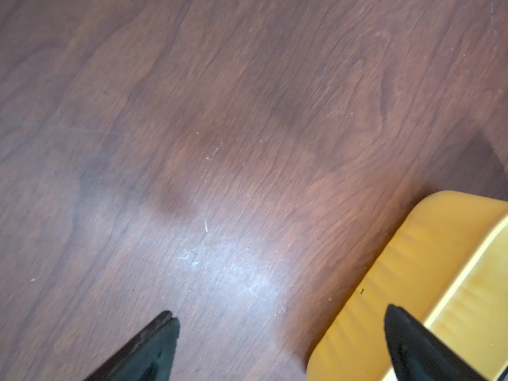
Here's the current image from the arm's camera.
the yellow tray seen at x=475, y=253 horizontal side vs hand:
right
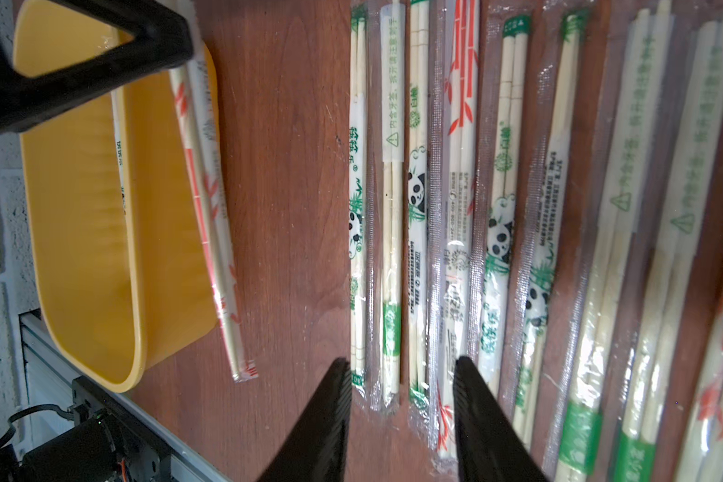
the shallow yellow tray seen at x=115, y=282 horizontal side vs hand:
left
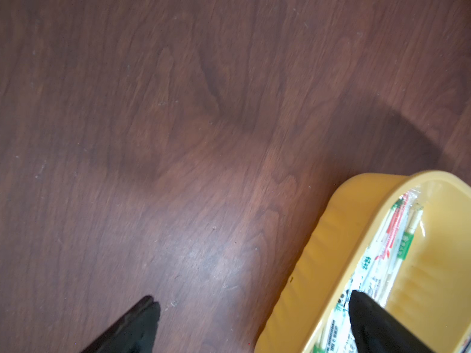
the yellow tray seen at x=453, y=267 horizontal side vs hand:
right
